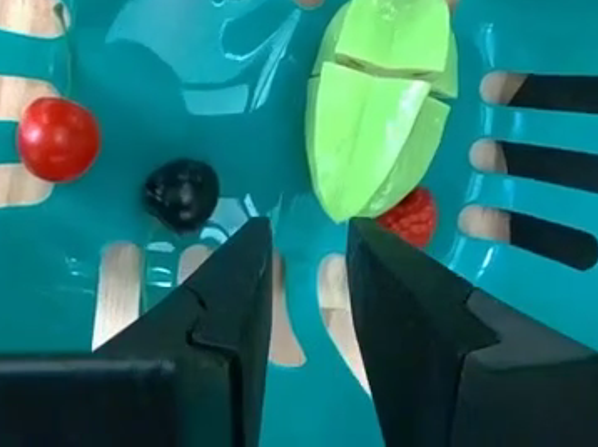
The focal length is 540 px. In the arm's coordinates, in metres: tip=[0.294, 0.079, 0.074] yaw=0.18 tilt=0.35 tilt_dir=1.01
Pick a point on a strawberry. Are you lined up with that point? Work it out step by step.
Strawberry: at (408, 220)
Going straight down, the gripper lands at: (240, 183)
Error right in the image ≈ 0.058 m
Error up in the image ≈ -0.014 m
Image right, in the arm's axes = (cos(yaw), sin(yaw)) = (cos(0.18), sin(0.18)) = (0.984, 0.179)
Image up, in the arm's axes = (-sin(yaw), cos(yaw)) = (-0.179, 0.984)
Move = error right × image right + error up × image up = 0.058 × (0.984, 0.179) + (-0.014) × (-0.179, 0.984) = (0.060, -0.003) m
Target = tip + move = (0.294, 0.079) + (0.060, -0.003) = (0.354, 0.076) m
Distance to move = √(0.060² + (-0.003)²) = 0.060 m
Lined up (within 0.02 m)? 0.060 ≥ 0.02, so no
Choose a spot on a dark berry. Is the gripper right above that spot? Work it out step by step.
Dark berry: at (182, 189)
Going straight down, the gripper lands at: (240, 183)
Error right in the image ≈ -0.020 m
Error up in the image ≈ 0.000 m
Image right, in the arm's axes = (cos(yaw), sin(yaw)) = (cos(0.18), sin(0.18)) = (0.984, 0.179)
Image up, in the arm's axes = (-sin(yaw), cos(yaw)) = (-0.179, 0.984)
Move = error right × image right + error up × image up = -0.020 × (0.984, 0.179) + 0.000 × (-0.179, 0.984) = (-0.020, -0.004) m
Target = tip + move = (0.294, 0.079) + (-0.020, -0.004) = (0.274, 0.075) m
Distance to move = √((-0.020)² + (-0.004)²) = 0.02040 m
Lined up (within 0.02 m)? 0.02040 ≥ 0.02, so no
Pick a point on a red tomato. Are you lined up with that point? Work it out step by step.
Red tomato: at (59, 127)
Going straight down, the gripper lands at: (240, 183)
Error right in the image ≈ -0.057 m
Error up in the image ≈ 0.022 m
Image right, in the arm's axes = (cos(yaw), sin(yaw)) = (cos(0.18), sin(0.18)) = (0.984, 0.179)
Image up, in the arm's axes = (-sin(yaw), cos(yaw)) = (-0.179, 0.984)
Move = error right × image right + error up × image up = -0.057 × (0.984, 0.179) + 0.022 × (-0.179, 0.984) = (-0.060, 0.011) m
Target = tip + move = (0.294, 0.079) + (-0.060, 0.011) = (0.234, 0.090) m
Distance to move = √((-0.060)² + 0.011²) = 0.061 m
Lined up (within 0.02 m)? 0.061 ≥ 0.02, so no
